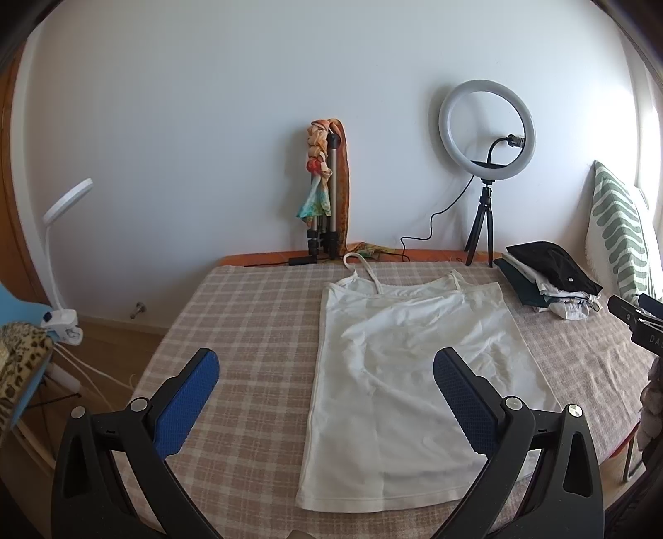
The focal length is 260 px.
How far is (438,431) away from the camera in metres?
0.23

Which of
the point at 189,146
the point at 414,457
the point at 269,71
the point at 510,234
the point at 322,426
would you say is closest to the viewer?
the point at 414,457

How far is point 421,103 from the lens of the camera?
0.47 metres

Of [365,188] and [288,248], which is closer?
[365,188]

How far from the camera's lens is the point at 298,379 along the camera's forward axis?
32.4cm

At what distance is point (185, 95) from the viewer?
18.27 inches

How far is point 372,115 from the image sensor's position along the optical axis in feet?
1.64

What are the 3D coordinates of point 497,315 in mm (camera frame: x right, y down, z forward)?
(315, 75, 390)

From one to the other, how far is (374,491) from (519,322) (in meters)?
0.40

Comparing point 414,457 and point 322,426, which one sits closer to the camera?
point 414,457

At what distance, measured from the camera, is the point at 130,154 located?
0.53 meters

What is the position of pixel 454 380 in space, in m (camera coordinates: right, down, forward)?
(0.049, 0.041, 0.083)

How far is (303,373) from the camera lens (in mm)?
334

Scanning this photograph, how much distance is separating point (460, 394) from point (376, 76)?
24.58 inches

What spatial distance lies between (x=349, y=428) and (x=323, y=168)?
46.2 cm

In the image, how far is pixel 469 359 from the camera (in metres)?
0.32

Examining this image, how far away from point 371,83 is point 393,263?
0.44m
